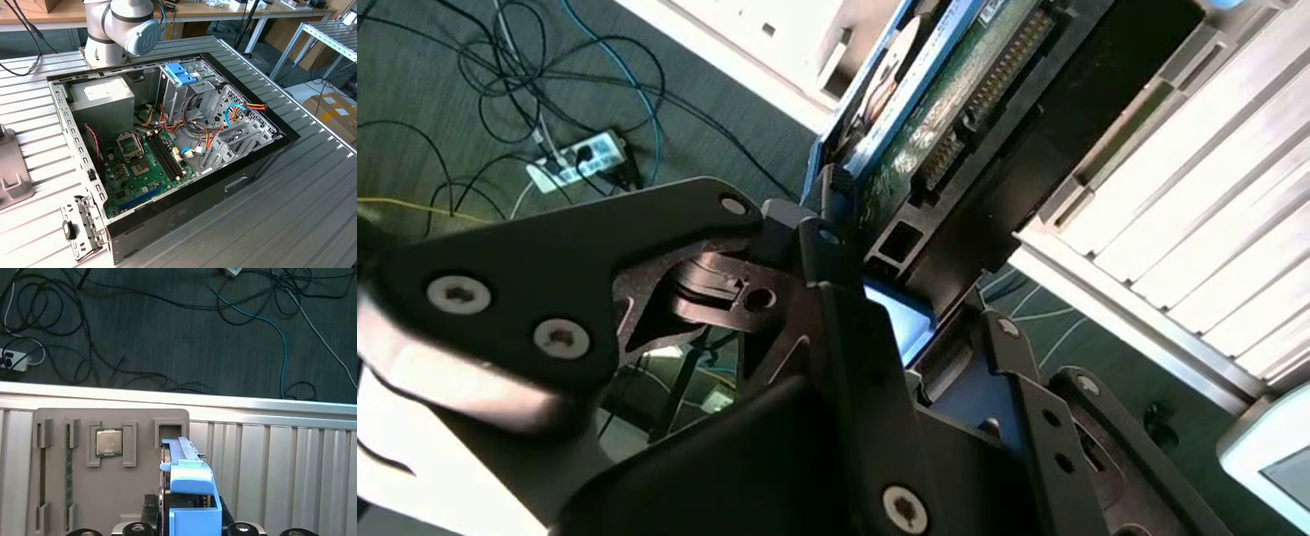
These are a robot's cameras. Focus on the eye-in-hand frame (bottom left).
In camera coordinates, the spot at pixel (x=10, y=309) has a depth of 1209 mm.
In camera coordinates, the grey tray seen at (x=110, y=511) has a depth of 396 mm.
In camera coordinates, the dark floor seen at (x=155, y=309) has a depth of 1251 mm.
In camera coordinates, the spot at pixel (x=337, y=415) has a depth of 431 mm.
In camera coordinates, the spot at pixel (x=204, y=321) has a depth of 1270 mm.
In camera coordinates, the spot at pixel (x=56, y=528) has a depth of 390 mm.
